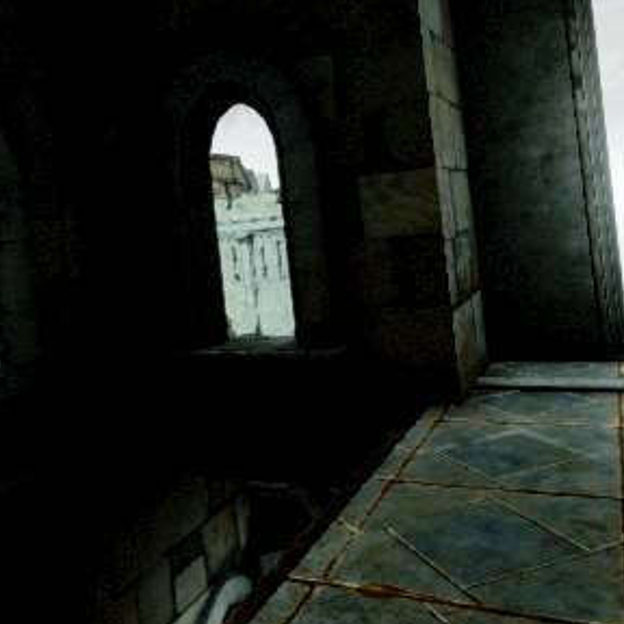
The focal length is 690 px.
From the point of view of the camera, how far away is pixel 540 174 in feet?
17.2

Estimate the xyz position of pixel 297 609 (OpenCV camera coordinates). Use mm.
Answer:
(-62, 938, 2392)

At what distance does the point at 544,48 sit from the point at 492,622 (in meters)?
4.18

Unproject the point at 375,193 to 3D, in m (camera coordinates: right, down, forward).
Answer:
(0.40, -0.79, 4.47)

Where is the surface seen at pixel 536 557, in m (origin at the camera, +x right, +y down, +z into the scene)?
(0.76, 0.82, 2.63)

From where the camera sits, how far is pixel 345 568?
2.63 metres

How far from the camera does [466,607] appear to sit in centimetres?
235

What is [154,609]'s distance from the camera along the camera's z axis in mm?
5537

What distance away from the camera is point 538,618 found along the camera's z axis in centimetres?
228

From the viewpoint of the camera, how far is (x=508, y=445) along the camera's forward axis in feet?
12.3

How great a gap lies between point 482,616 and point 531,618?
14cm

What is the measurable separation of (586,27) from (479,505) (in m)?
3.70

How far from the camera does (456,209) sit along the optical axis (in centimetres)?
477

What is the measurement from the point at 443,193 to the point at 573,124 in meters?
1.40

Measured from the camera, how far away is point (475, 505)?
121 inches

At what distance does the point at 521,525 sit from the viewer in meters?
2.88

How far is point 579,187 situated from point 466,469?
104 inches

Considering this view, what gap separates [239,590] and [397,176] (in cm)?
422
